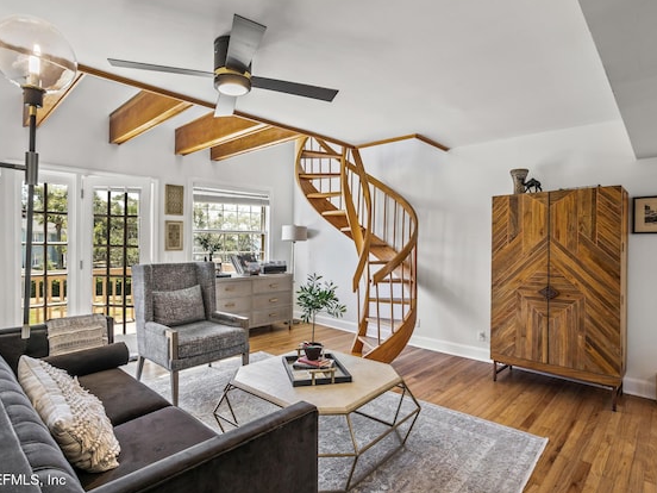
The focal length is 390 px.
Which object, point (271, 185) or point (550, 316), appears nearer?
point (550, 316)

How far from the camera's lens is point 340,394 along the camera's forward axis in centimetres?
212

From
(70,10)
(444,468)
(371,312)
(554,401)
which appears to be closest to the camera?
(70,10)

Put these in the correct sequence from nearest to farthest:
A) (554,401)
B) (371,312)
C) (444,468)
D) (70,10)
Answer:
1. (70,10)
2. (444,468)
3. (554,401)
4. (371,312)

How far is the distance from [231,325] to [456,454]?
6.69ft

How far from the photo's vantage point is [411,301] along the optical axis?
4.24 metres

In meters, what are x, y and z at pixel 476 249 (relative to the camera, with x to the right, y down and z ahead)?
(1.61, 0.03, 4.28)

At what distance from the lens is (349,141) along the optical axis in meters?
4.23

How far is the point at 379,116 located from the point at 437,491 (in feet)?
9.05

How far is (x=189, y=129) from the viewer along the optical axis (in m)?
4.45

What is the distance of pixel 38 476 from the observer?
90cm

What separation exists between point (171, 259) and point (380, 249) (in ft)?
8.46

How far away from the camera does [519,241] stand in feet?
11.6

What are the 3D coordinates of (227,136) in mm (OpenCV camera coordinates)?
(-1038, -1133, 3953)

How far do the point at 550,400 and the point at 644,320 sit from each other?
1078 mm

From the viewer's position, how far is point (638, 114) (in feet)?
7.91

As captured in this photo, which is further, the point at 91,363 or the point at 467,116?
the point at 467,116

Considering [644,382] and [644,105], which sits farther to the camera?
[644,382]

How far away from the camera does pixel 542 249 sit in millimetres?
3400

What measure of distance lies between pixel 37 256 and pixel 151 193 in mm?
1318

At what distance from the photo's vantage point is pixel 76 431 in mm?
1280

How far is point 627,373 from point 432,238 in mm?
2170

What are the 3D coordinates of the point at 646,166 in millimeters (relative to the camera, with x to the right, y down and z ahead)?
(2680, -677, 3352)
